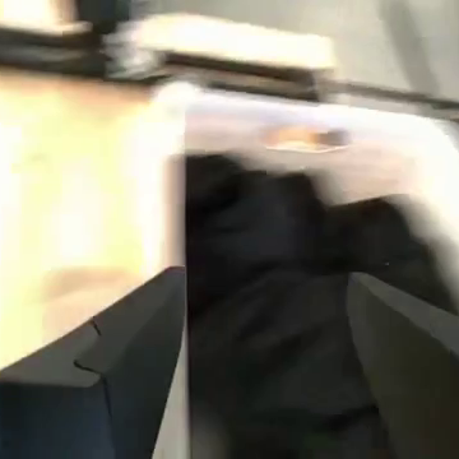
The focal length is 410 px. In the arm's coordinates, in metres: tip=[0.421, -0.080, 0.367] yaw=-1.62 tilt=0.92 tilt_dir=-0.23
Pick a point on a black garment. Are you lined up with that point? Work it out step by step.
Black garment: at (246, 222)
Going straight down, the gripper lands at: (151, 433)
Error right in the picture ≈ 0.067 m
Error up in the picture ≈ 0.184 m
Picture right, in the arm's axes = (cos(yaw), sin(yaw)) = (cos(-1.62), sin(-1.62)) = (-0.049, -0.999)
Picture up, in the arm's axes = (-sin(yaw), cos(yaw)) = (0.999, -0.049)
Move = error right × picture right + error up × picture up = 0.067 × (-0.049, -0.999) + 0.184 × (0.999, -0.049) = (0.181, -0.076) m
New position = tip + move = (0.421, -0.080) + (0.181, -0.076) = (0.602, -0.156) m
Distance to move = √(0.181² + (-0.076)²) = 0.196 m
Lined up (within 0.02 m)? 0.196 ≥ 0.02, so no
